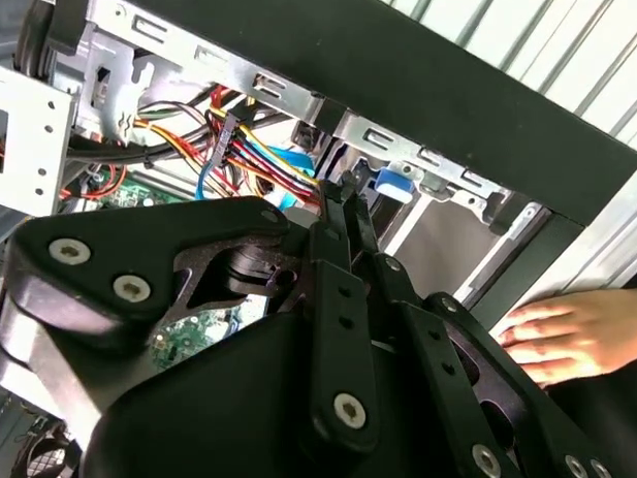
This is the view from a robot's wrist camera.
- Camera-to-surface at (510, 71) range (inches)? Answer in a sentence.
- The z-distance from the camera to the surface at (510, 71) is 12.4 in.
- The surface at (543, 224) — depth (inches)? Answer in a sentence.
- From the viewpoint of this photo, the surface at (543, 224) is 7.1 in away.
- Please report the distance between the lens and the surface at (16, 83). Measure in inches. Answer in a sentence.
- From the viewpoint of this photo, the surface at (16, 83) is 5.9 in away.
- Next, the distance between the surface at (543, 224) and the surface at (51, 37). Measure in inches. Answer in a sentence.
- In the real scene, the surface at (543, 224) and the surface at (51, 37) are separated by 8.1 in, point to point.
